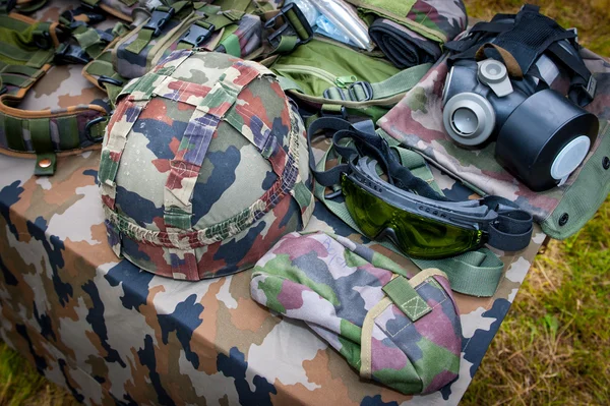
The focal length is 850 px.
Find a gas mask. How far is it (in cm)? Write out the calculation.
Location: (517, 122)
Edges: (446, 81), (583, 159)
Span in the image = sqrt((583 - 446)^2 + (159 - 81)^2) = 158 px
Real span ≈ 19.9 cm
Depth = focal length * real span / span in the image = 850 * 19.9 / 158 = 107.1 cm
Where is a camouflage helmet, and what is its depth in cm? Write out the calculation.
Location: (203, 166)
Edges: (167, 276), (238, 60)
Span in the image = sqrt((238 - 167)^2 + (276 - 60)^2) = 227 px
Real span ≈ 26.4 cm
Depth = focal length * real span / span in the image = 850 * 26.4 / 227 = 98.9 cm
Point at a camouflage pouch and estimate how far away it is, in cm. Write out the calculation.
Location: (366, 309)
Edges: (266, 254), (458, 360)
Span in the image = sqrt((458 - 266)^2 + (360 - 254)^2) = 219 px
Real span ≈ 24.8 cm
Depth = focal length * real span / span in the image = 850 * 24.8 / 219 = 96.3 cm
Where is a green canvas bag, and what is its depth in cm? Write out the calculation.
Location: (343, 78)
Edges: (261, 62), (412, 87)
Span in the image = sqrt((412 - 261)^2 + (87 - 62)^2) = 153 px
Real span ≈ 21.9 cm
Depth = focal length * real span / span in the image = 850 * 21.9 / 153 = 121.7 cm
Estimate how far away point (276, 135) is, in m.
1.010
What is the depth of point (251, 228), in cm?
101.3
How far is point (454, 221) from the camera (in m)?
1.011
